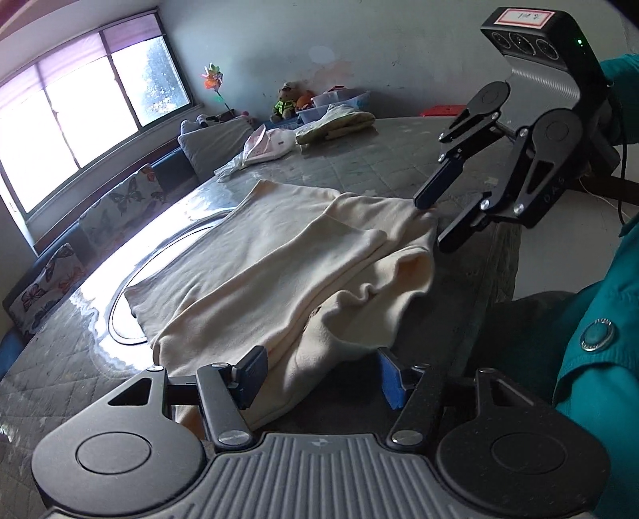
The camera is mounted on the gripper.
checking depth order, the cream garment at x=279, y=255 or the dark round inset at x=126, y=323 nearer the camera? The cream garment is closer to the camera.
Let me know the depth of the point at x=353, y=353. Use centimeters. The camera is 16 centimeters from the point at x=353, y=353.
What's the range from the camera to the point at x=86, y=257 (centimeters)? Depth: 143 centimeters.
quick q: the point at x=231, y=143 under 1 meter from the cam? No.
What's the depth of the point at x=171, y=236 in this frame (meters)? About 0.49 meters from the camera.
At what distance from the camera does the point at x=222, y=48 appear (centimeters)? It's 187 centimeters away.
